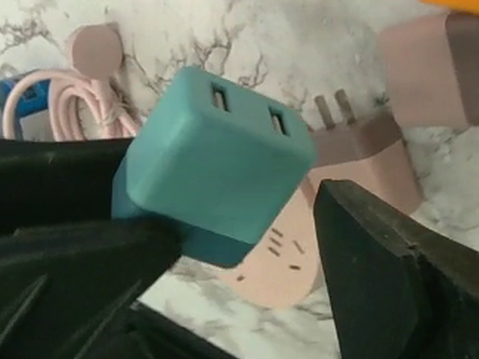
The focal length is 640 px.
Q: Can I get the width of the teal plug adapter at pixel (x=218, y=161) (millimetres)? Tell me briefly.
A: The physical width of the teal plug adapter at pixel (x=218, y=161) comes out to 42 mm.
